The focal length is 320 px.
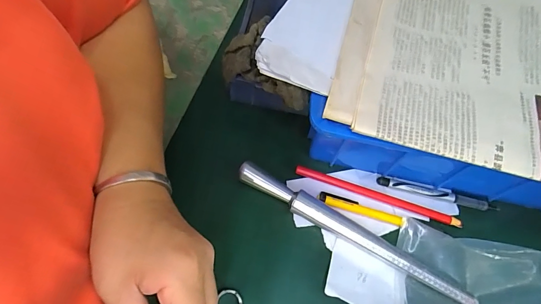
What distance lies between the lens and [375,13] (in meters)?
0.296

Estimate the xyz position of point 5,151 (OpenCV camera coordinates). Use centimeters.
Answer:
(-12.4, 0.0, 15.1)

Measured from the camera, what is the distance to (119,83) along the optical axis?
24.3cm

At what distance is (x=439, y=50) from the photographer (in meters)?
0.283

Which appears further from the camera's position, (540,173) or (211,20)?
(211,20)

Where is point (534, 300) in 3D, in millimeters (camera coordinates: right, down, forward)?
(238, 134, 291)

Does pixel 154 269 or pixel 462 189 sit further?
pixel 462 189

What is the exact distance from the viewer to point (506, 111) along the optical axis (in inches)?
10.03

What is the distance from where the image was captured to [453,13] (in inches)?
11.82

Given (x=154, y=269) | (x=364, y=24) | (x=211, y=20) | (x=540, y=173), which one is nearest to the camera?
(x=154, y=269)

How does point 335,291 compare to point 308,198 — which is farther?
point 308,198

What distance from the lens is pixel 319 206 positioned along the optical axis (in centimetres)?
30.4

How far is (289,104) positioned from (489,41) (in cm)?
18.4

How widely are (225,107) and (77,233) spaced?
0.663 feet

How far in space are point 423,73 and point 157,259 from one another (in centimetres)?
24.9

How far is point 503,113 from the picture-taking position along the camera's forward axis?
25.3 centimetres

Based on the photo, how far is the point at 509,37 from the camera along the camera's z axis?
28.3 cm

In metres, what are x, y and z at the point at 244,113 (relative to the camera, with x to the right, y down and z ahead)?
(-0.029, -0.043, 0.360)

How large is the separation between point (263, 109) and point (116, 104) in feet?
0.538

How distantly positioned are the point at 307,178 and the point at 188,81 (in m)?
1.172

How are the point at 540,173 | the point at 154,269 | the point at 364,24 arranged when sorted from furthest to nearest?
1. the point at 364,24
2. the point at 540,173
3. the point at 154,269

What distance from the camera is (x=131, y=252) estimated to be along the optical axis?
0.618 feet

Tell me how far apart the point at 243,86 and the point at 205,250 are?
6.87 inches
